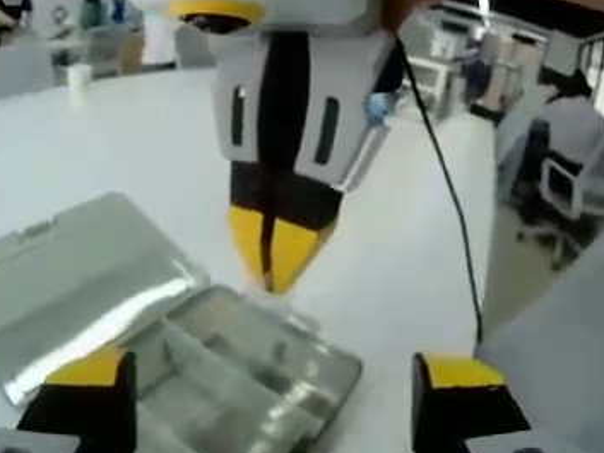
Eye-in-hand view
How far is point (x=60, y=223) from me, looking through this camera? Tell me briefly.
The distance between the lens and point (x=60, y=223) is 23.0cm.
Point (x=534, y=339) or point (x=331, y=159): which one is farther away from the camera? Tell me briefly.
Comparing point (x=331, y=159) and point (x=534, y=339), the more distant object is point (x=534, y=339).
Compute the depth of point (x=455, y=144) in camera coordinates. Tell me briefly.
Point (x=455, y=144) lies at roughly 93.7cm from the camera.
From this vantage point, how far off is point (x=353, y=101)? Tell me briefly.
Seen from the camera, point (x=353, y=101) lies at a depth of 12.8cm.
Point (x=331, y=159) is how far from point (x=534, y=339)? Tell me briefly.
The straight-line distance between point (x=534, y=339) and point (x=331, y=159) is 24.0cm.
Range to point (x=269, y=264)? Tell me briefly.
Relative to the camera, point (x=269, y=264) sits at a depth of 17.7cm.
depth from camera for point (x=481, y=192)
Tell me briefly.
The depth of point (x=481, y=192) is 64.5cm.
